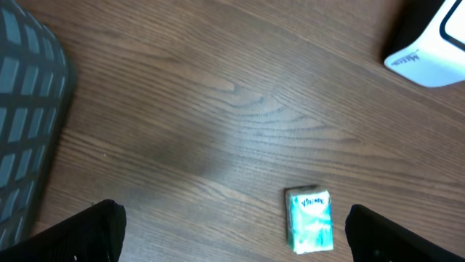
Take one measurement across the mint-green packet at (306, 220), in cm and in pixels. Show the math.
Real size ~ 5.1 cm
Endpoints: (287, 221), (330, 219)
Apparent size = sqrt((330 - 287)**2 + (221 - 219)**2) = 43 px
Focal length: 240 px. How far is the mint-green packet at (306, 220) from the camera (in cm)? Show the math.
Depth = focal length * real size / apparent size = 240 * 5.1 / 43 = 28.5 cm
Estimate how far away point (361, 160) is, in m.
0.323
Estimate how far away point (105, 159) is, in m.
0.277
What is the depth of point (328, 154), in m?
0.315
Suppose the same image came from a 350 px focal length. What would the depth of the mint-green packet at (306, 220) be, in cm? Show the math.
Depth = focal length * real size / apparent size = 350 * 5.1 / 43 = 41.5 cm
